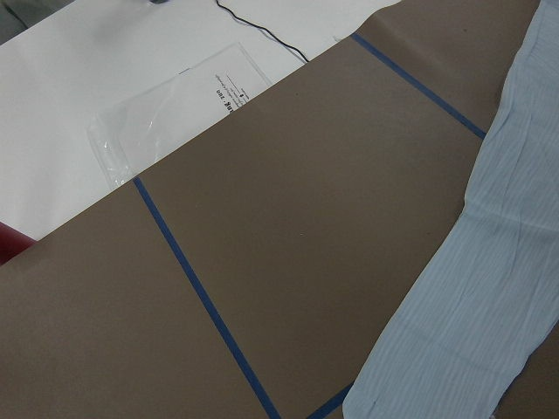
The distance from the camera to pixel <29, 182> is seventy-seven centimetres.
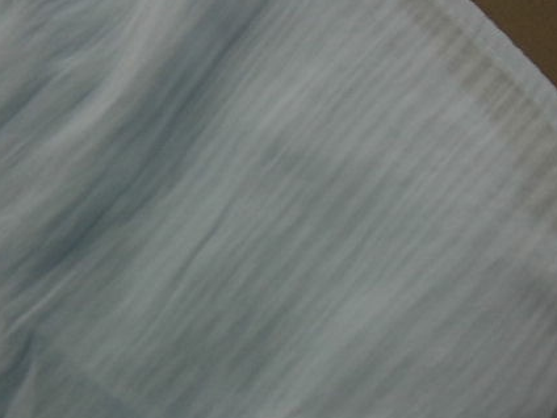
The distance from the camera to pixel <530, 406> is fifteen centimetres.
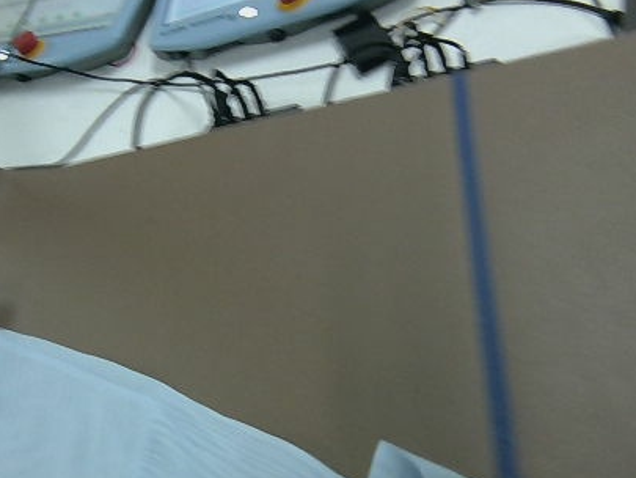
The distance from the camera to pixel <366, 260> is forty-two centimetres.
